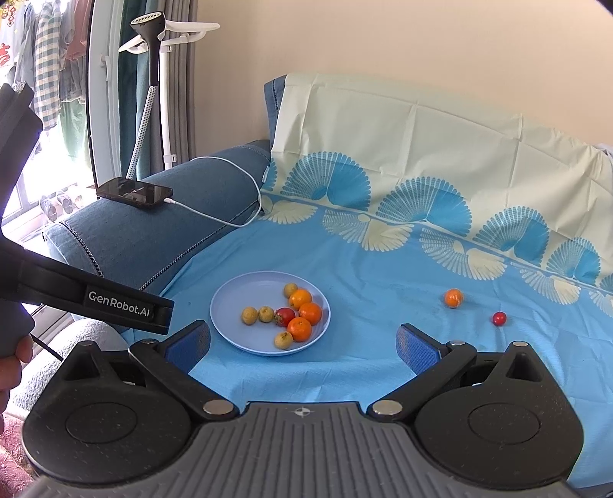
Prompt: Set the gripper width for the plate: how wide is it (cm)?
Response: Around 19.4 cm

Prompt: In this image, which is closer: the garment steamer stand or the plate?
Response: The plate

Prompt: I'd like to know the distance between the orange at column 299, row 327 and the phone at column 139, row 194. Give it in cm.
Response: Around 37.1 cm

Prompt: Please tell me the depth of the orange at column 299, row 327 as seen from the camera. Give it in cm.
Response: Around 42.2 cm

